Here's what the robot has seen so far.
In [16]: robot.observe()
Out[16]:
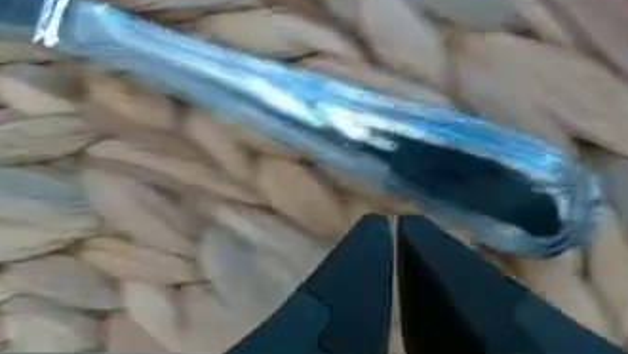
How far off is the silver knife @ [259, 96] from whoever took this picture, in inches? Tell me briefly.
Maybe 5.4 inches.
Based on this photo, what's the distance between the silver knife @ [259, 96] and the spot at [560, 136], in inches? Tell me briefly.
Straight line: 2.6 inches.
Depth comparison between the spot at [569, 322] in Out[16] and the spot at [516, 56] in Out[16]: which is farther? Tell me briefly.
The spot at [516, 56] in Out[16] is the more distant one.
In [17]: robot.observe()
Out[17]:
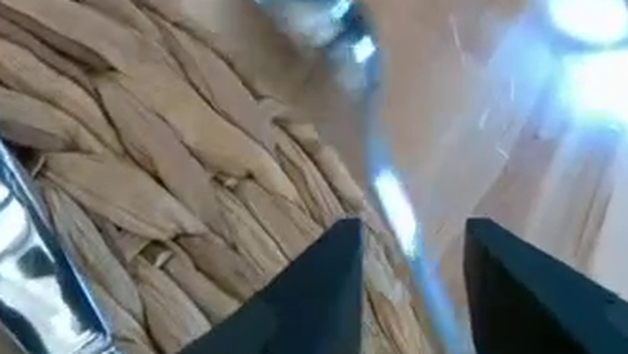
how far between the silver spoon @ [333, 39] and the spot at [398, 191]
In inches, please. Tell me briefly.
approx 2.0 inches
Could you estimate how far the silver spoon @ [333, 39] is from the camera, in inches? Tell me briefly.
7.4 inches or so.
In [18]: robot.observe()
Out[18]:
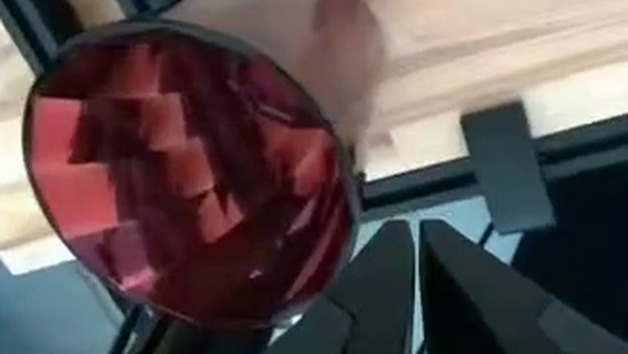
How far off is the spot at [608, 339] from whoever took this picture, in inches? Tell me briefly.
It's roughly 2.5 inches from the lens.
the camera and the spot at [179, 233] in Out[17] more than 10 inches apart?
no
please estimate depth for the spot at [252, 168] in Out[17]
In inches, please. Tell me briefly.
The spot at [252, 168] in Out[17] sits about 6.4 inches away.
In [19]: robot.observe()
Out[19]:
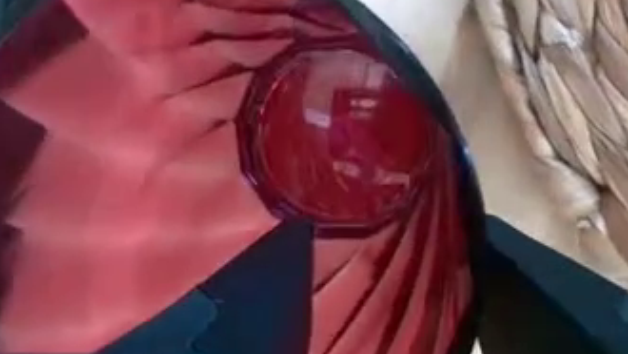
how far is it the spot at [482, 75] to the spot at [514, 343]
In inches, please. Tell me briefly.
Around 5.3 inches.
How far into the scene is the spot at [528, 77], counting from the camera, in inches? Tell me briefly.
7.8 inches or so.
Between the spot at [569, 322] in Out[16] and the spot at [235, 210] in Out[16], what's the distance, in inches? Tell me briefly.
They're about 3.7 inches apart.
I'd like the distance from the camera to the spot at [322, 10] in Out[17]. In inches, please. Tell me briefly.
7.3 inches or so.
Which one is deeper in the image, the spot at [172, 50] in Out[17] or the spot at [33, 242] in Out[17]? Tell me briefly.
The spot at [172, 50] in Out[17] is the more distant one.
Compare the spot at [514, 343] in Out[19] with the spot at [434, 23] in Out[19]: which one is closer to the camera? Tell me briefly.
The spot at [514, 343] in Out[19] is closest.
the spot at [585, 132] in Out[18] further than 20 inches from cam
no
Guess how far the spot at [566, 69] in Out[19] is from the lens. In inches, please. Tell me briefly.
I'd say 7.7 inches.
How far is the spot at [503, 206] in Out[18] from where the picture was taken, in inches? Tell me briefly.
That's 10.4 inches.
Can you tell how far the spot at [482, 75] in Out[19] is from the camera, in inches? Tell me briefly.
About 8.0 inches.
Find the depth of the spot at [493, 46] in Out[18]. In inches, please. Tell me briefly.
The spot at [493, 46] in Out[18] sits about 9.9 inches away.
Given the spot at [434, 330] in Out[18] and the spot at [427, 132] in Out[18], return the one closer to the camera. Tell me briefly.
The spot at [434, 330] in Out[18], I think.
